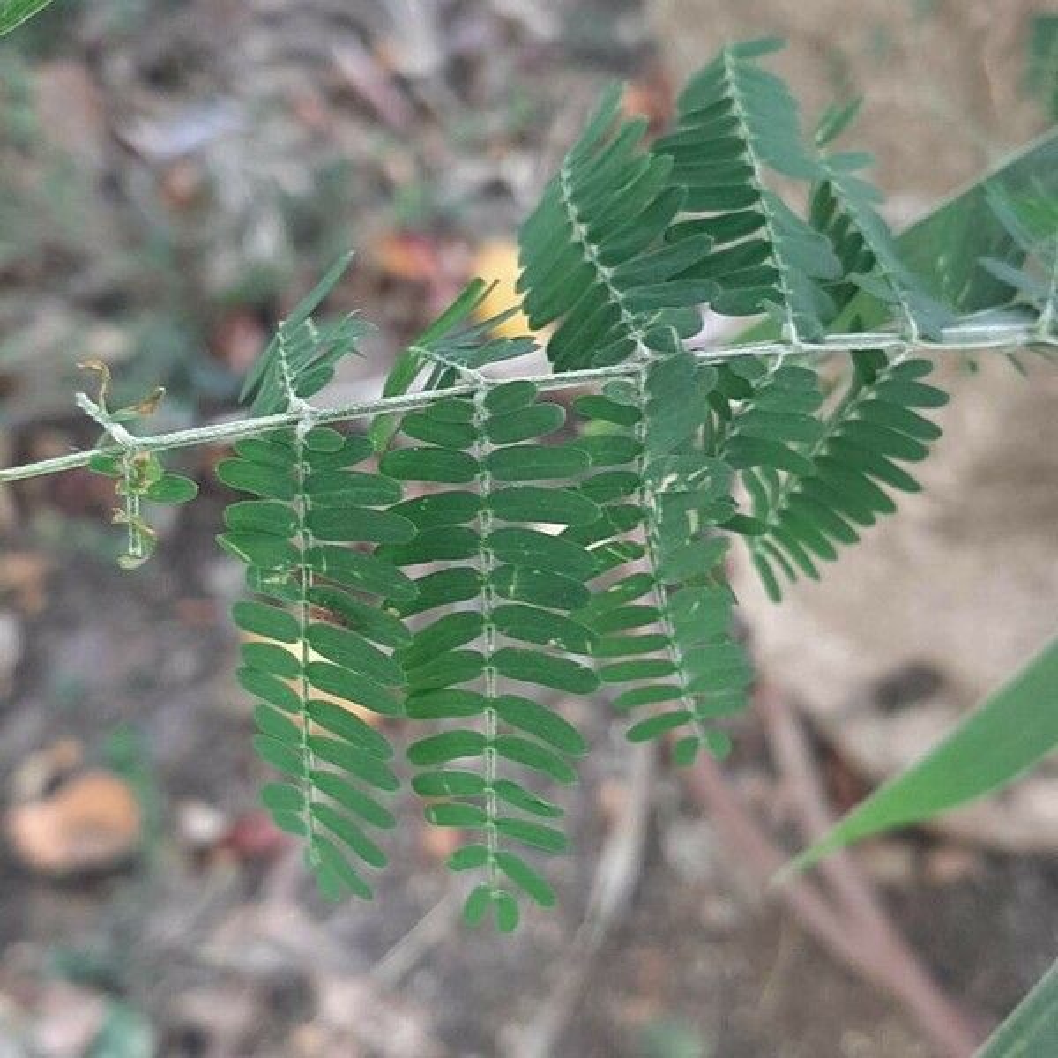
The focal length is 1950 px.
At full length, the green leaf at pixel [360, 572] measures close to 0.015 m.
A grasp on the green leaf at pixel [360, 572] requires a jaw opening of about 0.005 m.
